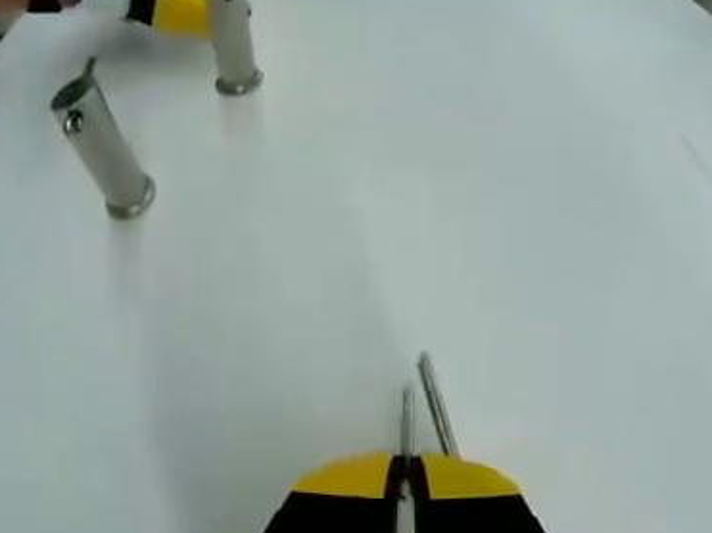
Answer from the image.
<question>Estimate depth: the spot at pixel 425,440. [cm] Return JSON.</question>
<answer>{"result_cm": 12.3}</answer>
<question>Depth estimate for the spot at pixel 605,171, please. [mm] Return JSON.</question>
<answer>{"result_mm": 188}</answer>
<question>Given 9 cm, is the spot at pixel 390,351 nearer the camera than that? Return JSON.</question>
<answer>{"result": false}</answer>
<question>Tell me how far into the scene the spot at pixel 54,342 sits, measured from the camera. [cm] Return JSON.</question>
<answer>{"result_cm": 13.2}</answer>
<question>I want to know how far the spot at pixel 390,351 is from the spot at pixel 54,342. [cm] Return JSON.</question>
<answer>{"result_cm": 13.7}</answer>
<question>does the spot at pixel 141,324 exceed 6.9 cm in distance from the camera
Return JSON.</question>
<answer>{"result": true}</answer>
